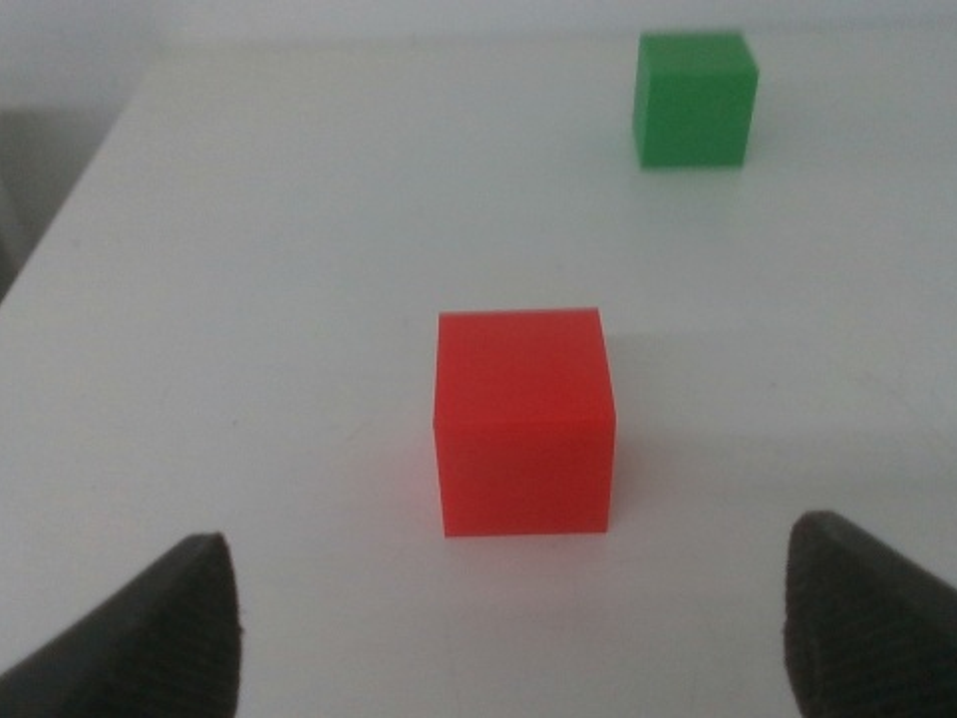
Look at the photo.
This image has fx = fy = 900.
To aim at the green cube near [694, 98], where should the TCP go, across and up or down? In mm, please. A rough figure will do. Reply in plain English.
94 mm right and 27 mm up to line up with the green cube near [694, 98].
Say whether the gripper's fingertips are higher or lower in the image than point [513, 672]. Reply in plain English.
In the image, the gripper's fingertips appear higher than point [513, 672].
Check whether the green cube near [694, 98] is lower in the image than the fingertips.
No.
